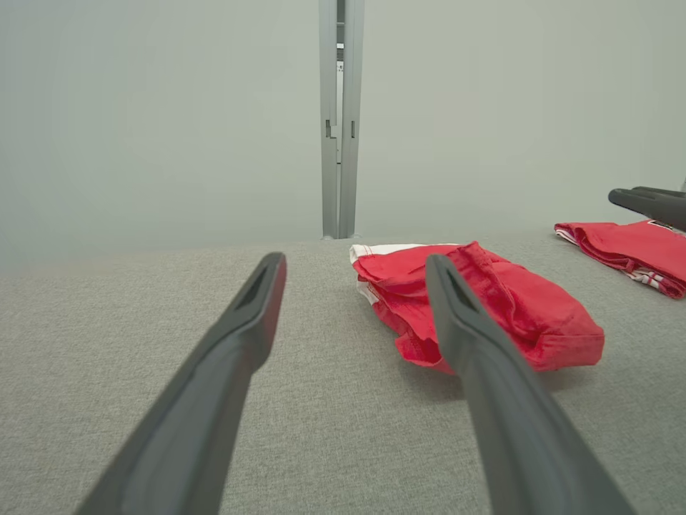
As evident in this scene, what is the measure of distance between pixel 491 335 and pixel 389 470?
0.588 ft

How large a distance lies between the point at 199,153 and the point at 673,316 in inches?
30.60

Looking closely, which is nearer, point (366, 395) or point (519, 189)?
point (366, 395)

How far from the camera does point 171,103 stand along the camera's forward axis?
25.52 inches

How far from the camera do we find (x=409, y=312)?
27.5 cm

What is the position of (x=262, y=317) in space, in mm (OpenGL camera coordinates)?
(-18, -14, -80)

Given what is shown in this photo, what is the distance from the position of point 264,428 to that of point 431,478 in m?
0.112

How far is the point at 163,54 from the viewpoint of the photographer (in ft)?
1.992

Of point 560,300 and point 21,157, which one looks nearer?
point 560,300

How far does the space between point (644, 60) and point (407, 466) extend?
1.027 metres

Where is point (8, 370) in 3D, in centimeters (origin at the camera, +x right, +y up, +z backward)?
(-27.6, -9.4, -27.7)

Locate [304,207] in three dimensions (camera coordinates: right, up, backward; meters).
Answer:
(-0.089, 0.117, -0.791)

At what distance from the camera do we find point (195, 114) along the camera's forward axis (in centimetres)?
66.4

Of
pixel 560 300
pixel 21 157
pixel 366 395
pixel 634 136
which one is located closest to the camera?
pixel 366 395

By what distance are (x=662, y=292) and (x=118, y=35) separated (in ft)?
2.954

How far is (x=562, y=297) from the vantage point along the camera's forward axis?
0.952ft

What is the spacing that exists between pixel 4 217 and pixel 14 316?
53.0 centimetres

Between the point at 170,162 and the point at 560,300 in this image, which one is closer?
the point at 560,300

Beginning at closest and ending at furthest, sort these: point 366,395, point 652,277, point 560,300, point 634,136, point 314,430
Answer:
point 314,430, point 366,395, point 560,300, point 652,277, point 634,136

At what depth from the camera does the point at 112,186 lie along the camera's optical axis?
27.63 inches

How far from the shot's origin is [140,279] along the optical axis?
403mm

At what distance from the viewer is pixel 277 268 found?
96mm

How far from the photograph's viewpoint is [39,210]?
2.293 ft
